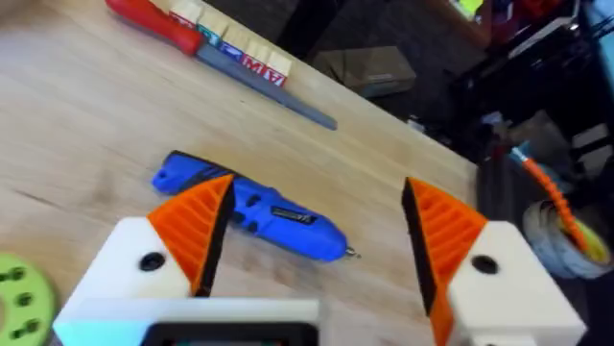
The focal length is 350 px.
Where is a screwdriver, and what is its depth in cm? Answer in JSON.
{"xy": [280, 221], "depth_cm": 34.1}
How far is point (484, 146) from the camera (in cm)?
216.5
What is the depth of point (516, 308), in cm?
10.8
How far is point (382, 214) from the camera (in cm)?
46.9
